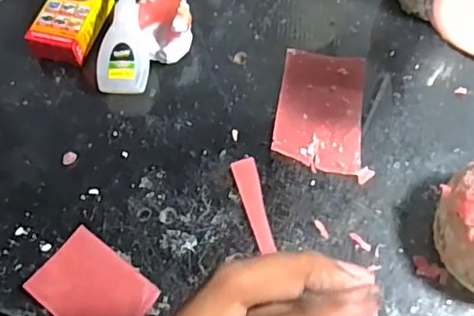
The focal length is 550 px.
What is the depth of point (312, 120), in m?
0.371
